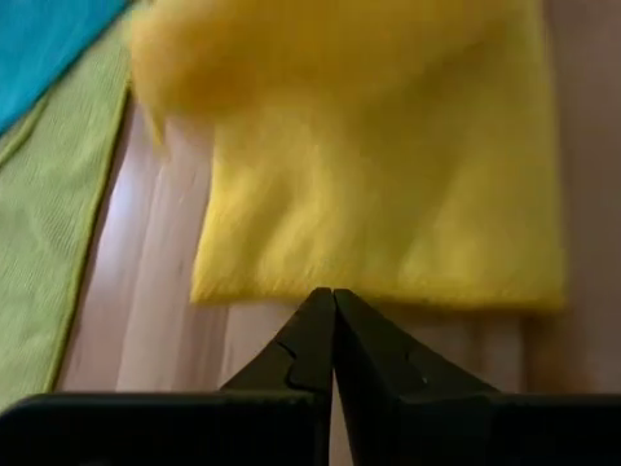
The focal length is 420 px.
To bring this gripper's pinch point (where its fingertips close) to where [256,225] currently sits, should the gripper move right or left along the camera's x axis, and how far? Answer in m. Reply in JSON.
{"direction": "left", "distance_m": 0.024}

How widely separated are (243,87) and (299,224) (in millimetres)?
55

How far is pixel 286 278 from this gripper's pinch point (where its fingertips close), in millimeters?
17

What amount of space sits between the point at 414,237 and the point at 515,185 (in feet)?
0.092

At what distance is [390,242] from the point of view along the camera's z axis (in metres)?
0.111

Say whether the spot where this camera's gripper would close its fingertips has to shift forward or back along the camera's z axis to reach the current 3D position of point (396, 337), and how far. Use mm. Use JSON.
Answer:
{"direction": "back", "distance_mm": 34}

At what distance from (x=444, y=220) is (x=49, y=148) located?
181mm

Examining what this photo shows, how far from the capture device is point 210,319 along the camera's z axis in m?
0.134

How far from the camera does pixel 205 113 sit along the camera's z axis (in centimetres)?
14.9

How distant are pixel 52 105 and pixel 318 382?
0.208m

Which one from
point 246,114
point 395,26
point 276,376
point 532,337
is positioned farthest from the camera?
point 246,114

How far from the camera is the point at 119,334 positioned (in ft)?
0.475

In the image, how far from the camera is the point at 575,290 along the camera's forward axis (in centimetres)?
9.8

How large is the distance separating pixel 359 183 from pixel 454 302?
0.042 metres

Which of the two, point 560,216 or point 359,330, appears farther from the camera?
point 560,216

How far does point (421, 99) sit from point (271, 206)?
0.176ft

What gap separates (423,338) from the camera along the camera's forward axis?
0.356 ft

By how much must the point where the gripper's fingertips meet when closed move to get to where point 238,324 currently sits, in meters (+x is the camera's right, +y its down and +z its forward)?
(-0.030, 0.009, 0.021)

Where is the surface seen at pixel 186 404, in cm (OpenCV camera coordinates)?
(-1.0, 1.4, 3.3)

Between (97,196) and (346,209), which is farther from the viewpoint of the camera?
(97,196)

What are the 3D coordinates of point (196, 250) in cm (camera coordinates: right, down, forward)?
(-3.9, 0.6, 14.3)

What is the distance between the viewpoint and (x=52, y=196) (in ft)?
0.598

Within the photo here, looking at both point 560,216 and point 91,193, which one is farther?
point 91,193

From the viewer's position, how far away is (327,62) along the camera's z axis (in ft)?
0.430

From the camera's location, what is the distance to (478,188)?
109mm

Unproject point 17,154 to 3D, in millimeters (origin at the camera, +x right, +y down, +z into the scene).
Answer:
(-145, -39, 202)

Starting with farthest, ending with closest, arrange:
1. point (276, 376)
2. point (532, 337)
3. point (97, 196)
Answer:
point (97, 196) > point (532, 337) > point (276, 376)
